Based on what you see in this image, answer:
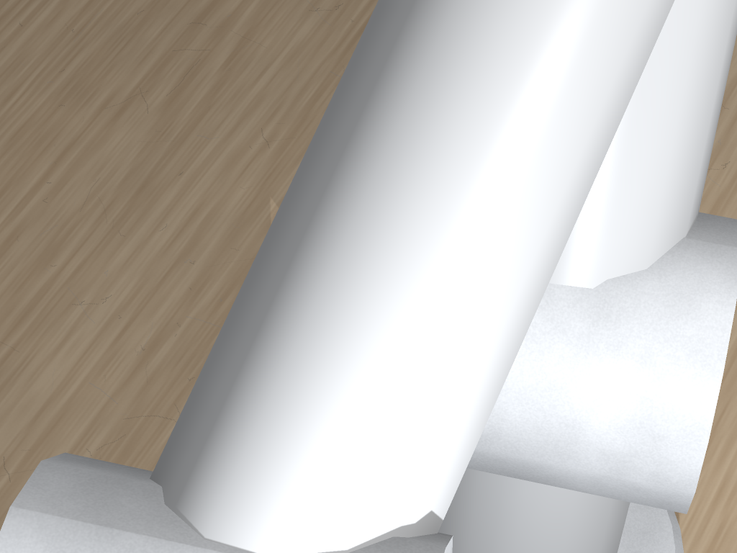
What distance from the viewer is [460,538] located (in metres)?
0.681

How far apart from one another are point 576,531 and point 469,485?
4.2 cm

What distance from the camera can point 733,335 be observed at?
0.838 m

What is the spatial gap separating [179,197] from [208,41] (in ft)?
0.329

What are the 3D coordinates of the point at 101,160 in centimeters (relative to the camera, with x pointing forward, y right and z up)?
(89.1, -12.5, 5.4)

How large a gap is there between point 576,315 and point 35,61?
1.424ft

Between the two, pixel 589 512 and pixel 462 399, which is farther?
pixel 589 512

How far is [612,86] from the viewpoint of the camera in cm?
50.2

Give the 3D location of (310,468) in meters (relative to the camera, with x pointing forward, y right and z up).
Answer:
(0.464, -0.014, -0.047)

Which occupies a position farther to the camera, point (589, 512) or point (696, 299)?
point (589, 512)

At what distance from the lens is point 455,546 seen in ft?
2.260

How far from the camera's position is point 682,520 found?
781mm

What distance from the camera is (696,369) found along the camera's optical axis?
22.45 inches

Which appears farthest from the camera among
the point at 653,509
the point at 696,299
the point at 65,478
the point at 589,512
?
the point at 653,509

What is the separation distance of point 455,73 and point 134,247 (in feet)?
1.307

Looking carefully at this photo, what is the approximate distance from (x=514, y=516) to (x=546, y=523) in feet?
0.039

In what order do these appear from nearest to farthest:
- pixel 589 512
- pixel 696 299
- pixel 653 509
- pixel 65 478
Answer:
pixel 65 478
pixel 696 299
pixel 589 512
pixel 653 509

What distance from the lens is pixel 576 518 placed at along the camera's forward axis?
2.135 feet

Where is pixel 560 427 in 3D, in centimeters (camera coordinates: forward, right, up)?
(58.4, 5.9, -4.6)

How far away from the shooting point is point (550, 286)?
0.579 meters

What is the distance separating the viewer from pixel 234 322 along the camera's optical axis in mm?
492

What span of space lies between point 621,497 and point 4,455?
29.8 cm

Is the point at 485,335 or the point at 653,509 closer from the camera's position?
the point at 485,335
